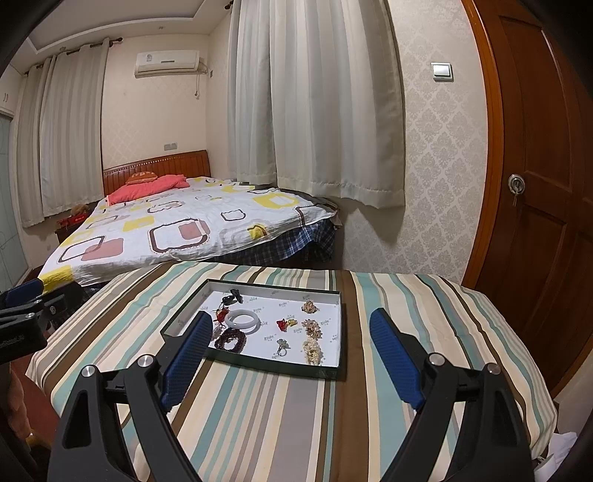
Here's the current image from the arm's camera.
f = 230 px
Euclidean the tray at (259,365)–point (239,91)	185 cm
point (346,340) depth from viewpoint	40 cm
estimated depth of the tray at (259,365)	34 cm
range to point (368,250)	111 cm
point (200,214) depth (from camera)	104 cm
